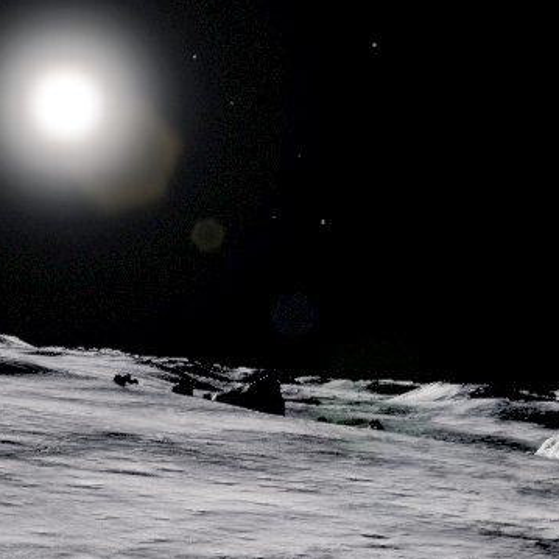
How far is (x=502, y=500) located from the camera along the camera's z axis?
25038 millimetres

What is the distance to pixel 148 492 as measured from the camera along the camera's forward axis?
53.2 ft

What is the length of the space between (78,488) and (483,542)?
41.4ft

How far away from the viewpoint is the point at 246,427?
144 feet

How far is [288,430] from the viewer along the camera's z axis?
1821 inches

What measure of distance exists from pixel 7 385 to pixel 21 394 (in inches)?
409

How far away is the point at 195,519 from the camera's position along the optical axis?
13.7 metres

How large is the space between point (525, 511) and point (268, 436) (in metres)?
20.0

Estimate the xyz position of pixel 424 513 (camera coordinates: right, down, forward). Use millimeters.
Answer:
(5285, 8798, 19186)

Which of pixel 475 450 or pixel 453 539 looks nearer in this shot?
pixel 453 539

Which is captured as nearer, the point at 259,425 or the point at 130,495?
the point at 130,495

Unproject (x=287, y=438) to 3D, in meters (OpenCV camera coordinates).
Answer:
(0.40, 12.70, 39.63)

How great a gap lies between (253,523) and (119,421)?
24.2 meters

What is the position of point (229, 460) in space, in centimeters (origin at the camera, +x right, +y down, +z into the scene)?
(-270, 941, 2566)

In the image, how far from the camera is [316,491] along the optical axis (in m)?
20.7

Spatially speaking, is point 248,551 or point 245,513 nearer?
point 248,551

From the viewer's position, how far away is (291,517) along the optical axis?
50.7 feet

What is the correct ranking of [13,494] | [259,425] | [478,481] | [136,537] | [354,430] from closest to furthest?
[136,537], [13,494], [478,481], [259,425], [354,430]

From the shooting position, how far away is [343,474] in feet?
86.7

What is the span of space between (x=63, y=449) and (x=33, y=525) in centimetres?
1192

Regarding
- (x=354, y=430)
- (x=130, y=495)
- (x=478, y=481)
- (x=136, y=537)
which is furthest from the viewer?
(x=354, y=430)

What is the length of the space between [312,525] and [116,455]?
11.5m

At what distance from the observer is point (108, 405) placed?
151 ft
